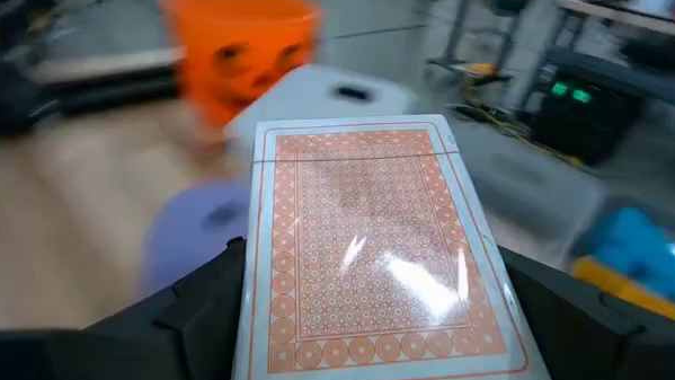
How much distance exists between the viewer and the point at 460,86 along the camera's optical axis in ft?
10.064

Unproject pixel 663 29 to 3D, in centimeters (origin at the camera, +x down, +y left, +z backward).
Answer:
(-94.4, -192.2, -215.8)

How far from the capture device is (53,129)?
0.406 meters

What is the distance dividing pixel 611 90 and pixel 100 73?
2758mm

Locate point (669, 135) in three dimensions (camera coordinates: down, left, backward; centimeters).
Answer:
(-43.3, -266.3, -291.1)

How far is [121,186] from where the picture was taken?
350 millimetres

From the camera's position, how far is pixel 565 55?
8.340 feet

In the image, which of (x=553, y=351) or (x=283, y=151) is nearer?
(x=553, y=351)

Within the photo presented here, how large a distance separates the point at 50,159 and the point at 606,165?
2.905 metres

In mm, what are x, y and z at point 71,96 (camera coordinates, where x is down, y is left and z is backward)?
(-110, 312, -430)

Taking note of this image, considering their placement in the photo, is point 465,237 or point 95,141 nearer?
point 465,237

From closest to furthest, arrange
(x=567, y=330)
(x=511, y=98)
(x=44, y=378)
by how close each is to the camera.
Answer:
(x=44, y=378)
(x=567, y=330)
(x=511, y=98)

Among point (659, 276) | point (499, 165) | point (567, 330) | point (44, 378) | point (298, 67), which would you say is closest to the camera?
point (44, 378)

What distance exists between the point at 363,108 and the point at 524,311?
0.377m

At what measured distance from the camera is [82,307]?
9.76 inches

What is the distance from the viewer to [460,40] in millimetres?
3623

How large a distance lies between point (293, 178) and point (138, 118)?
1.389 feet

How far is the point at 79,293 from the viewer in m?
0.255

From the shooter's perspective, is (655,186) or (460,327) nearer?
(460,327)

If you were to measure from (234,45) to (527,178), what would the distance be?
326mm

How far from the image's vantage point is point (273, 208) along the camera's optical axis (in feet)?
0.327

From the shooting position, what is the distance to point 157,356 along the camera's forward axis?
0.054 metres

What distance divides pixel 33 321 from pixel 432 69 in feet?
11.315
